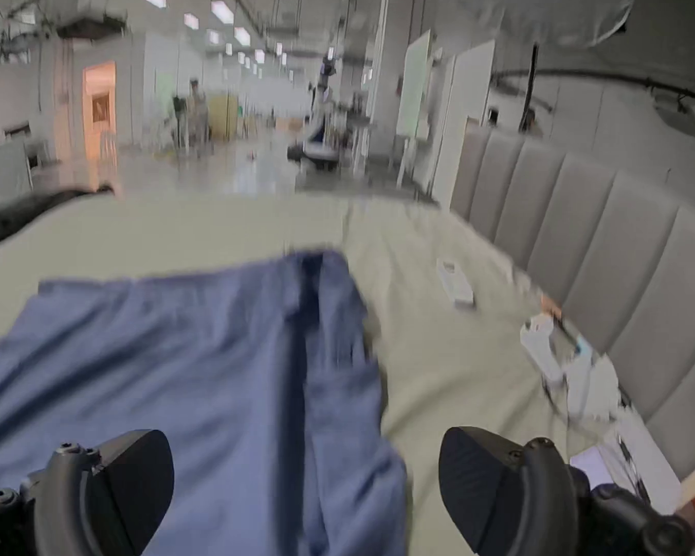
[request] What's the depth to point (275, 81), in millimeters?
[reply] around 5810 millimeters
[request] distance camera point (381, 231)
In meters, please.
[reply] around 0.77 meters
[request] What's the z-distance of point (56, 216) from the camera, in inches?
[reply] around 25 inches
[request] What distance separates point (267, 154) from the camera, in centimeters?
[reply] around 486 centimeters
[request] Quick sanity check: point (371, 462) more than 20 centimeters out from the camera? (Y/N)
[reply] Y
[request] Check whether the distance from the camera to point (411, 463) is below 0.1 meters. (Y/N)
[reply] N
